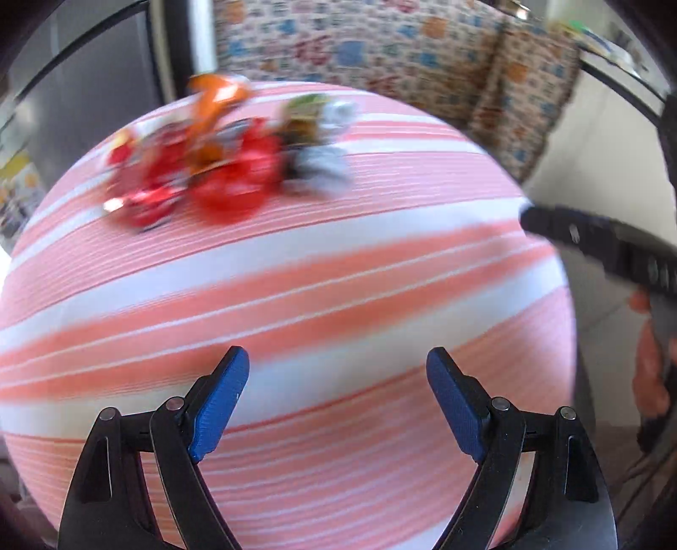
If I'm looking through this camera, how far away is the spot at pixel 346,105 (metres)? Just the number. 0.218
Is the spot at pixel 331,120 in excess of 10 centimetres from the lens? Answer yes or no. Yes.
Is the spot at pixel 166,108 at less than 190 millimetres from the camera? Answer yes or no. No.
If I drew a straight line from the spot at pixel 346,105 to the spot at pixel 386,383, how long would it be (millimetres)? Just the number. 247
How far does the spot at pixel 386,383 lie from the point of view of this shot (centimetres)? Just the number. 13.7
